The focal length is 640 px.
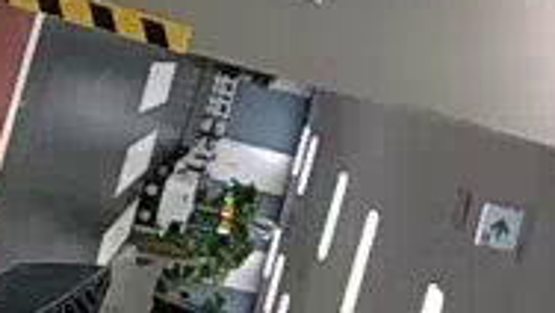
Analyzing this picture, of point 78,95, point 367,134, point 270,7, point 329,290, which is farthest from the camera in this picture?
point 367,134

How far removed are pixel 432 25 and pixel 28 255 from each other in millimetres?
2786

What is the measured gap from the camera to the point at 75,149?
4.120m

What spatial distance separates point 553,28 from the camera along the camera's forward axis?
2.255 m

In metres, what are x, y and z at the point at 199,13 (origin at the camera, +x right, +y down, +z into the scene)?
(-0.267, -0.498, 2.212)

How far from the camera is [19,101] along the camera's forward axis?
302.2 centimetres

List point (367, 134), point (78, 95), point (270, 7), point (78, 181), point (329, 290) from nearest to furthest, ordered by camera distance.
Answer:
point (270, 7), point (78, 95), point (78, 181), point (329, 290), point (367, 134)

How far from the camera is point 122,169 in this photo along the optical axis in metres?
5.568

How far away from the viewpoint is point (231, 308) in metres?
7.927

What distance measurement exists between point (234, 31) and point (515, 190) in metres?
2.080

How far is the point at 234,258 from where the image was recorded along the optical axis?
7.542 m

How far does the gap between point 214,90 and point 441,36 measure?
5276mm

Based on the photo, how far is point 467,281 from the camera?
3900 millimetres

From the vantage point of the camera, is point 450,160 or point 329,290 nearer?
point 450,160

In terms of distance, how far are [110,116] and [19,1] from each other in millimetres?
2516

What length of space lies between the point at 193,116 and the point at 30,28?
4.470 metres

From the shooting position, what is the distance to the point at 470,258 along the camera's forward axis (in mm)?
3940

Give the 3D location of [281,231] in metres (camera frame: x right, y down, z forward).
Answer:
(0.073, 0.847, 7.539)

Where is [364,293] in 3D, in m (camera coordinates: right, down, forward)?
(0.794, 1.218, 5.856)

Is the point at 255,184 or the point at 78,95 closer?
the point at 78,95

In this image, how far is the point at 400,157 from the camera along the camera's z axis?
577.2 cm

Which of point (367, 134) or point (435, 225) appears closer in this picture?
point (435, 225)

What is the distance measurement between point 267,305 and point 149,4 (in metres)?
5.909
